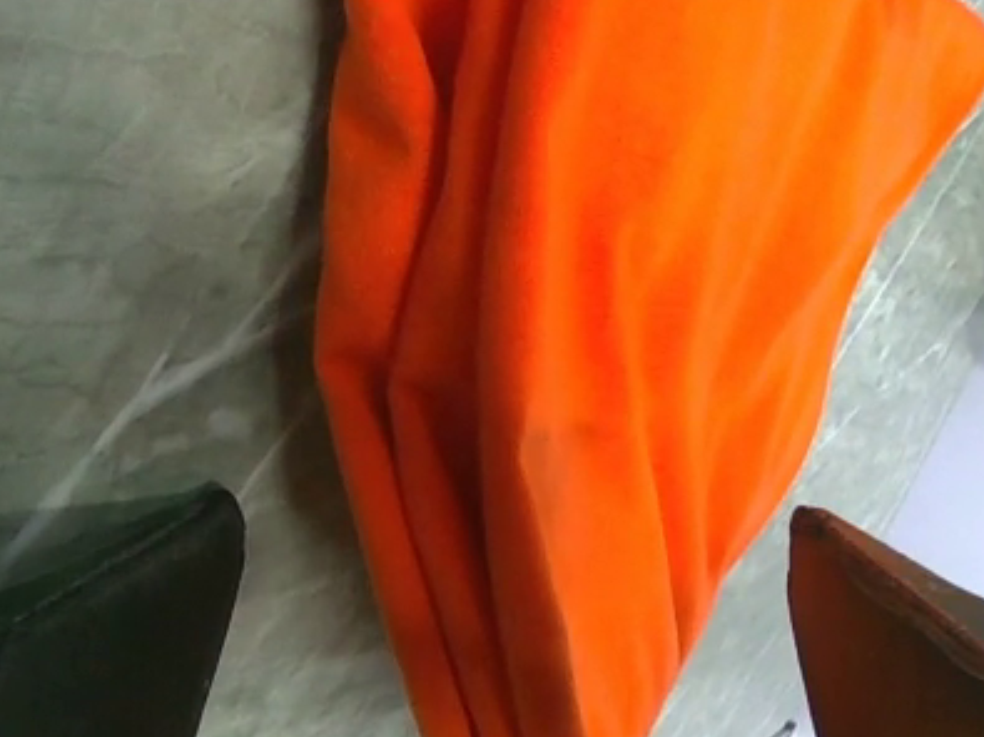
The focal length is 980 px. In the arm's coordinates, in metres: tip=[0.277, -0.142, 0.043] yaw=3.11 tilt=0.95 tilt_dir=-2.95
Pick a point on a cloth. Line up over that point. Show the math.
Cloth: pixel (643, 90)
Going straight down, the gripper lands at: (505, 522)
Error right in the picture ~ 0.049 m
Error up in the picture ~ 0.049 m
Picture right, in the arm's axes = (cos(yaw), sin(yaw)) = (cos(3.11), sin(3.11)) = (-1.000, 0.032)
Picture up, in the arm's axes = (-sin(yaw), cos(yaw)) = (-0.032, -1.000)
Move = error right * picture right + error up * picture up = 0.049 * (-1.000, 0.032) + 0.049 * (-0.032, -1.000) = (-0.051, -0.047) m
Target = tip + move = (0.277, -0.142) + (-0.051, -0.047) = (0.226, -0.189) m
Distance to move = sqrt((-0.051)**2 + (-0.047)**2) = 0.069 m
Lined up to begin with (within 0.02 m)? 0.069 >= 0.02, so no
